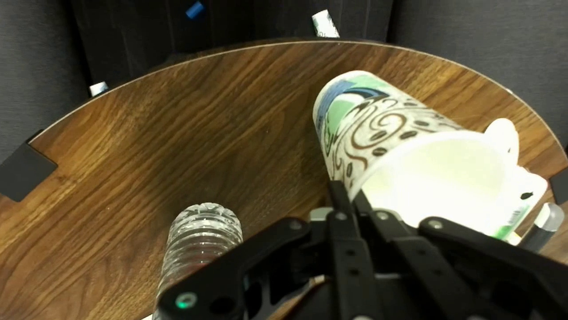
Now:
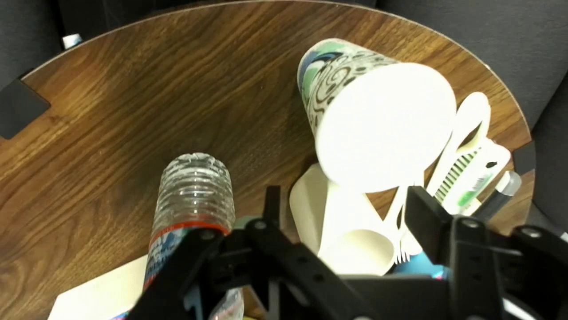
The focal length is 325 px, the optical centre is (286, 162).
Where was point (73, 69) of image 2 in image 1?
[78, 129]
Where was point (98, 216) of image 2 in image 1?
[110, 273]
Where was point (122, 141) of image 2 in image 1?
[129, 196]
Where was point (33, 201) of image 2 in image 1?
[45, 261]
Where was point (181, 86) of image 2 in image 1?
[185, 137]
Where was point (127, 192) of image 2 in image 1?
[137, 246]
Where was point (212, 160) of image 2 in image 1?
[221, 210]
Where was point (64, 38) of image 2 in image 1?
[91, 87]
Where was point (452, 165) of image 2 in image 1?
hidden
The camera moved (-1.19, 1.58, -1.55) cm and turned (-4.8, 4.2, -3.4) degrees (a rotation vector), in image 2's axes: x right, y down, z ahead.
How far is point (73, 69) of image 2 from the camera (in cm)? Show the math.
Match in image 1: (78, 129)
Lens distortion: small
With the camera's turn undone = (78, 129) rotated by (4.8, -4.2, 3.4) degrees = (43, 85)
Shift in x = 43 - 73 = -30 px
Pixels from centre = 43 - 286 = -243 px
Depth = (focal length * move right - pixels from centre * move ahead) / shift = (325 * (-1.19) - (-243) * (-1.55)) / (-30) = (-386.75 - 376.65) / (-30) = -763.4 / (-30) = 25.4 cm
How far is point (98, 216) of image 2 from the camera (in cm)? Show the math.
Match in image 1: (110, 273)
Lens distortion: small
With the camera's turn undone = (110, 273) rotated by (4.8, -4.2, 3.4) degrees = (77, 236)
Shift in x = 77 - 98 = -21 px
Pixels from centre = 77 - 286 = -209 px
Depth = (focal length * move right - pixels from centre * move ahead) / shift = (325 * (-1.19) - (-209) * (-1.55)) / (-21) = (-386.75 - 323.95) / (-21) = -710.7 / (-21) = 33.8 cm
